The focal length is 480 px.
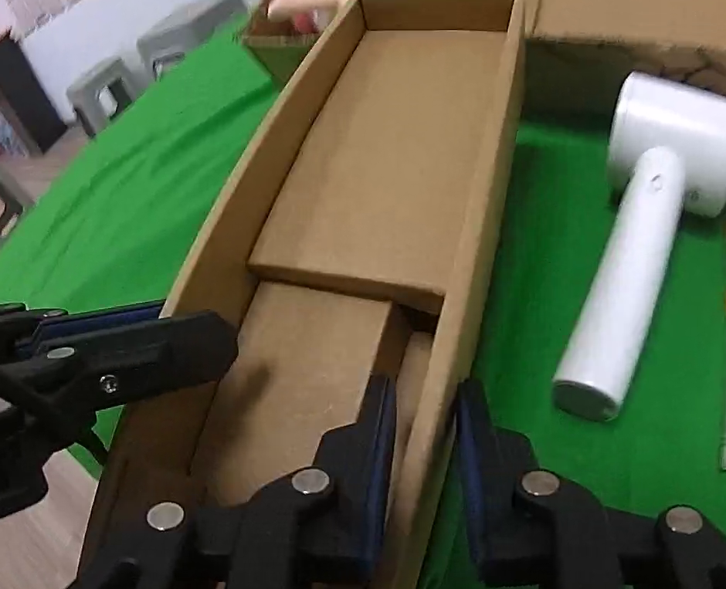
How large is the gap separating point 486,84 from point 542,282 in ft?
0.278

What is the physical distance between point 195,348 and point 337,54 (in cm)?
14.4

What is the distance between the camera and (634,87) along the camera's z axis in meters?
0.158

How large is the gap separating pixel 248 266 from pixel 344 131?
6.6 cm

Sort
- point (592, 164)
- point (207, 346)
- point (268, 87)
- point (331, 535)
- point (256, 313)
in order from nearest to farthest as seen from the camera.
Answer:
point (331, 535) → point (207, 346) → point (256, 313) → point (592, 164) → point (268, 87)

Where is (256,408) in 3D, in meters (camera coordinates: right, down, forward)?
(-0.034, 0.036, 0.146)

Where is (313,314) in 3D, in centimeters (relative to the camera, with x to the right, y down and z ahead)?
(-1.6, 0.7, 15.6)

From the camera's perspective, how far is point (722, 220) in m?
0.168

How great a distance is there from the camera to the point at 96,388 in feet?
0.326

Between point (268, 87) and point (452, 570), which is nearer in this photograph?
point (452, 570)

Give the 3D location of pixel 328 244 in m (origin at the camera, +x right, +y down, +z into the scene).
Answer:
(-0.012, -0.017, 0.158)

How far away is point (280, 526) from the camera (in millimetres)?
70

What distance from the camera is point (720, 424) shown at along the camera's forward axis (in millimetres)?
126

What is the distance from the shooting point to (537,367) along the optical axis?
16.4cm

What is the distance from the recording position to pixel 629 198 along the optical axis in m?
0.152

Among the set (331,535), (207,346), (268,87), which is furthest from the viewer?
(268,87)

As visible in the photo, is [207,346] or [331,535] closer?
[331,535]

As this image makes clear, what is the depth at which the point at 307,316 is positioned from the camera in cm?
15.7

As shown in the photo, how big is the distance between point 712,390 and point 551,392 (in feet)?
0.200

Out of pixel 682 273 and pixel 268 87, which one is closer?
pixel 682 273

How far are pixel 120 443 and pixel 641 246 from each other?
0.176 meters

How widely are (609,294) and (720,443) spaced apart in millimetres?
68

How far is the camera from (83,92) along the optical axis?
5.382 feet
